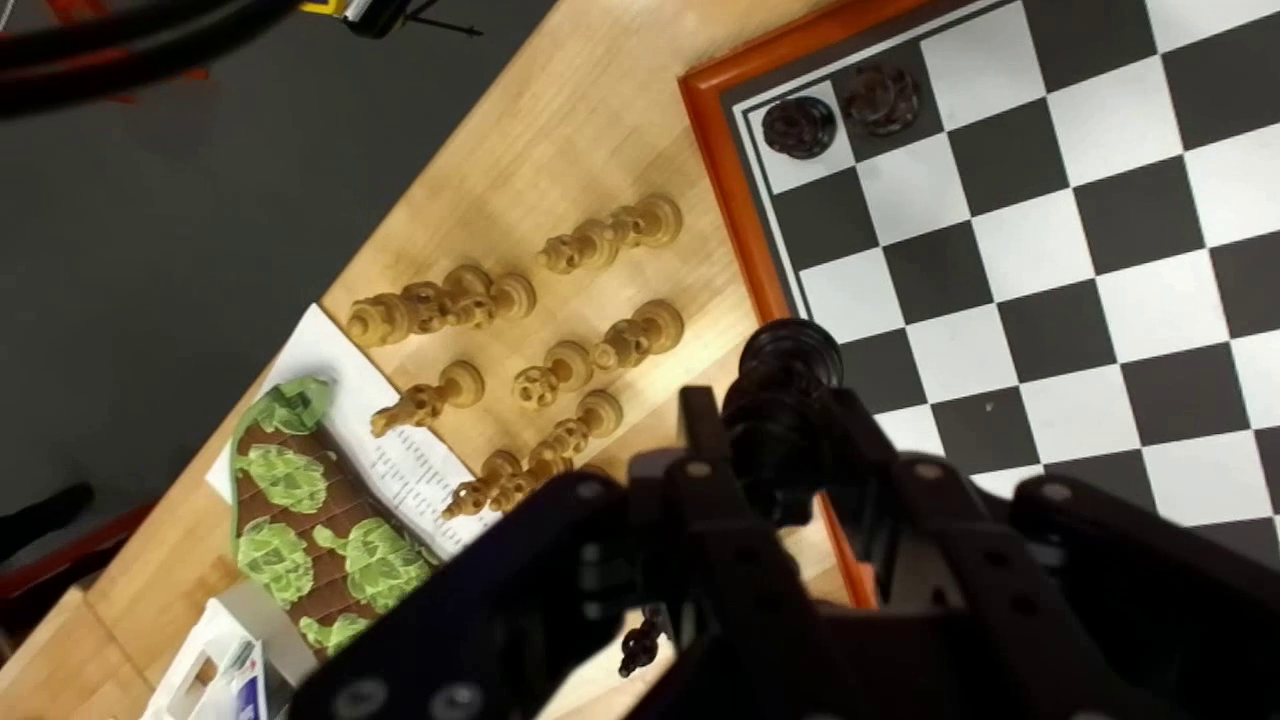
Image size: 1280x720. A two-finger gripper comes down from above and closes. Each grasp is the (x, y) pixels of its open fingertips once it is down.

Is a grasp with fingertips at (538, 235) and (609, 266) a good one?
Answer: Yes

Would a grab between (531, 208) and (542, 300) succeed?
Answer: No

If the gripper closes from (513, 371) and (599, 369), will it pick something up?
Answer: Yes

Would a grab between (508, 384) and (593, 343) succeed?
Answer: Yes

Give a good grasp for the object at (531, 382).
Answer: [[515, 363], [597, 383]]

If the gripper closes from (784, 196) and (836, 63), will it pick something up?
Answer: No

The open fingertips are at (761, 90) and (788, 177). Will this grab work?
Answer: Yes

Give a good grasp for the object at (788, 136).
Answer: [[785, 69], [800, 183]]

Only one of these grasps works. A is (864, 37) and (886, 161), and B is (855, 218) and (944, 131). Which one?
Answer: A

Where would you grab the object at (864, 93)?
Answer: [[838, 143], [931, 52]]

